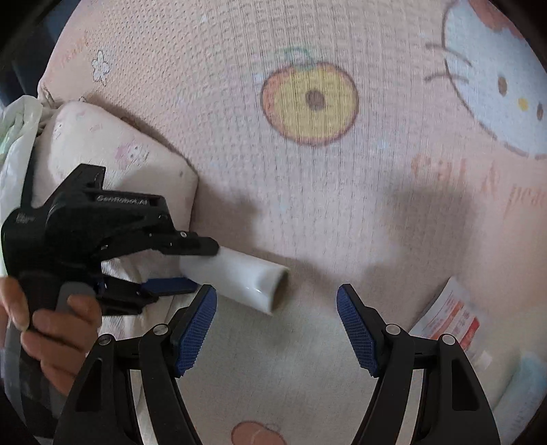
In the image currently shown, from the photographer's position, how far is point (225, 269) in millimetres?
180

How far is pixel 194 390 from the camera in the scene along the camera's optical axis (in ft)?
0.55

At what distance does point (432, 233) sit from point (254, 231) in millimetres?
183

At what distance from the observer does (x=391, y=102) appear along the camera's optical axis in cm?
12.5

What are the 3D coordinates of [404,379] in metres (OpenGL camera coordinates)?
(0.041, -0.047, -0.043)

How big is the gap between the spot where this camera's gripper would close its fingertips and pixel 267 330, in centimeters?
8.5

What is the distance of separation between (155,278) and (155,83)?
22.6 cm

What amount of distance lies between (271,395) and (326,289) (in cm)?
11.8

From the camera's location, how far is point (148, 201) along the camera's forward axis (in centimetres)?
12.0

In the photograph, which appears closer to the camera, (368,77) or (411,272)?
(368,77)

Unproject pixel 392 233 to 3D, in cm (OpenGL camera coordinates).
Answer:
(11.4, -0.3, -17.7)

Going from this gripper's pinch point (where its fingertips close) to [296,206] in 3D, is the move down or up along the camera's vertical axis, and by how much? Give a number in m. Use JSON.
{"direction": "up", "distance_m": 0.058}

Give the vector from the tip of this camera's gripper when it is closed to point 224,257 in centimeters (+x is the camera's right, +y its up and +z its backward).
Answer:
(-4.5, 1.1, -5.5)

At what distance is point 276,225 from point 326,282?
74mm

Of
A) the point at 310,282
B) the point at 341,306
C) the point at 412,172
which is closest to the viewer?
the point at 341,306

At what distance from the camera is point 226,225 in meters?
0.23

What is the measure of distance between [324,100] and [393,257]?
157 mm

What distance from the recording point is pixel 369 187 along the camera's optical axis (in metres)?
0.17

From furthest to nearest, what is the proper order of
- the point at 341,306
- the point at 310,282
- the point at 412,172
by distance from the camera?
the point at 310,282 > the point at 412,172 > the point at 341,306

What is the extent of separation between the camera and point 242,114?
0.18 metres

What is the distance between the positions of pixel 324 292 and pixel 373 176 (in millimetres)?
117

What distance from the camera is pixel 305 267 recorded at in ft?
0.68

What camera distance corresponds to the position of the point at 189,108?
0.19 m

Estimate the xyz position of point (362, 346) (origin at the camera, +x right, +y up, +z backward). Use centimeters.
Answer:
(3.8, -5.0, -7.4)

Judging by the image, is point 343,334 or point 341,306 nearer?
point 341,306

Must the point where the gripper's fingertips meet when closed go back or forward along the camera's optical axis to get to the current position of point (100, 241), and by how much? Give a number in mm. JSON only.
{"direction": "back", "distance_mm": 37}
